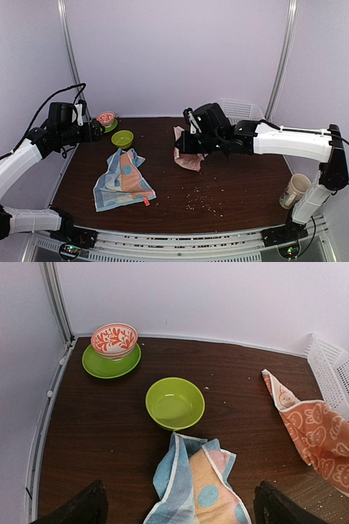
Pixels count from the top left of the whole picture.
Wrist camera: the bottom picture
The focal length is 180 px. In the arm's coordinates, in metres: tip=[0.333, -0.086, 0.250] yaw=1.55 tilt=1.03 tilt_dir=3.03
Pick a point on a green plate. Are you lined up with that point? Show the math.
Green plate: pixel (95, 363)
Where the gripper would land if lowered vertically: (160, 503)
Error right in the image ≈ -0.183 m
Error up in the image ≈ 0.299 m
Image right, in the arm's axes = (cos(yaw), sin(yaw)) = (cos(1.55), sin(1.55)) = (0.021, 1.000)
Image up, in the arm's axes = (-sin(yaw), cos(yaw)) = (-1.000, 0.021)
Move = error right × image right + error up × image up = -0.183 × (0.021, 1.000) + 0.299 × (-1.000, 0.021) = (-0.303, -0.177) m
Goal = tip + move = (0.333, -0.086) + (-0.303, -0.177) = (0.030, -0.263) m
Distance to move = √((-0.303)² + (-0.177)²) = 0.351 m
Lined up (within 0.02 m)? 0.351 ≥ 0.02, so no
